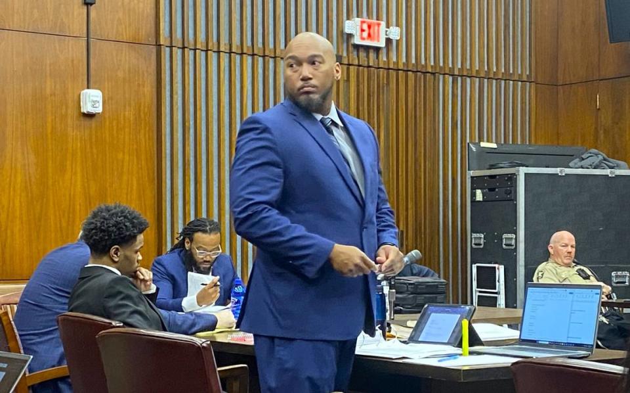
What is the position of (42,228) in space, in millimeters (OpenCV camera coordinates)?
(-1690, 197, 6152)

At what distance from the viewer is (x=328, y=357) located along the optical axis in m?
2.55

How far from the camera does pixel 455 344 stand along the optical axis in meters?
3.09

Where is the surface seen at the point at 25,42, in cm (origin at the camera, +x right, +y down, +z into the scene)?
(-179, -95, 614)

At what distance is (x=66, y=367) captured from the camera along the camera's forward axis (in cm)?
359

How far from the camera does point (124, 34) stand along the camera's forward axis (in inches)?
257

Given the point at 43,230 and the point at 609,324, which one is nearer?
the point at 609,324

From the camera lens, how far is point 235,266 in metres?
6.91

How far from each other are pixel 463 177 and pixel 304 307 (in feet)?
19.0

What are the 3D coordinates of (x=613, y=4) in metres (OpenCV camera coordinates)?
(2.29, -1.47, 7.64)

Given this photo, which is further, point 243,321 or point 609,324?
point 609,324

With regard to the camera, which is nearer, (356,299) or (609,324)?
(356,299)

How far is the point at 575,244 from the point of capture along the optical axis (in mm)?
7180

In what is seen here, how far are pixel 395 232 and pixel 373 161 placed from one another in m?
0.22

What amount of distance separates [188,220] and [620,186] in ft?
10.9

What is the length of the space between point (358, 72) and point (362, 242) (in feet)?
16.6

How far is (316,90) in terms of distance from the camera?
2.65m

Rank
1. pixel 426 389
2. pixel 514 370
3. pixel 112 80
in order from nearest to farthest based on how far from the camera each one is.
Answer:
pixel 514 370
pixel 426 389
pixel 112 80

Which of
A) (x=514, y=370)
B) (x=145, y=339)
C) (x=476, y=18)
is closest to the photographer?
(x=514, y=370)

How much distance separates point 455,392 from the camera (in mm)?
3000

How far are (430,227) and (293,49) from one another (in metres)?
5.45

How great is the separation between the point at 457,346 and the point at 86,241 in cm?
134

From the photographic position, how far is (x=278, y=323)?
254 cm
